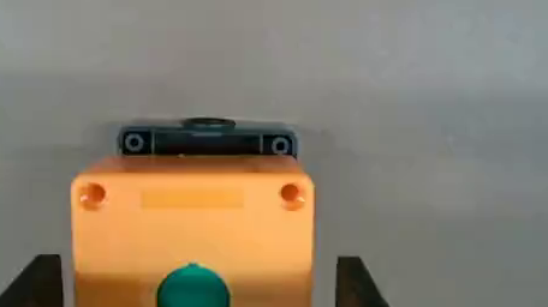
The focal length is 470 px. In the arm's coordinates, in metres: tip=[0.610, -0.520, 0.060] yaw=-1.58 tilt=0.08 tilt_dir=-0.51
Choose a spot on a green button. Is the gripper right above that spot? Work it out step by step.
Green button: at (194, 296)
Spot straight below the gripper: (202, 263)
Error right in the picture ~ -0.001 m
Error up in the picture ~ -0.001 m
Picture right, in the arm's axes = (cos(yaw), sin(yaw)) = (cos(-1.58), sin(-1.58)) = (-0.009, -1.000)
Picture up, in the arm's axes = (-sin(yaw), cos(yaw)) = (1.000, -0.009)
Move = error right * picture right + error up * picture up = -0.001 * (-0.009, -1.000) + (-0.001) * (1.000, -0.009) = (-0.001, 0.001) m
New position = tip + move = (0.610, -0.520) + (-0.001, 0.001) = (0.609, -0.519) m
Distance to move = sqrt((-0.001)**2 + 0.001**2) = 0.001 m
Lined up (within 0.02 m)? 0.001 < 0.02, so yes
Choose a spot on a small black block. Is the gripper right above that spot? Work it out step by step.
Small black block: at (207, 143)
Spot straight below the gripper: (202, 263)
Error right in the picture ~ 0.002 m
Error up in the picture ~ 0.037 m
Picture right, in the arm's axes = (cos(yaw), sin(yaw)) = (cos(-1.58), sin(-1.58)) = (-0.009, -1.000)
Picture up, in the arm's axes = (-sin(yaw), cos(yaw)) = (1.000, -0.009)
Move = error right * picture right + error up * picture up = 0.002 * (-0.009, -1.000) + 0.037 * (1.000, -0.009) = (0.037, -0.002) m
New position = tip + move = (0.610, -0.520) + (0.037, -0.002) = (0.647, -0.522) m
Distance to move = sqrt(0.037**2 + (-0.002)**2) = 0.037 m
Lined up (within 0.02 m)? 0.037 >= 0.02, so no
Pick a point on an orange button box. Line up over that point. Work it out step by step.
Orange button box: at (191, 215)
Spot straight below the gripper: (202, 263)
Error right in the picture ~ -0.002 m
Error up in the picture ~ 0.023 m
Picture right, in the arm's axes = (cos(yaw), sin(yaw)) = (cos(-1.58), sin(-1.58)) = (-0.009, -1.000)
Picture up, in the arm's axes = (-sin(yaw), cos(yaw)) = (1.000, -0.009)
Move = error right * picture right + error up * picture up = -0.002 * (-0.009, -1.000) + 0.023 * (1.000, -0.009) = (0.023, 0.002) m
New position = tip + move = (0.610, -0.520) + (0.023, 0.002) = (0.633, -0.518) m
Distance to move = sqrt(0.023**2 + 0.002**2) = 0.023 m
Lined up already (within 0.02 m)? 0.023 >= 0.02, so no
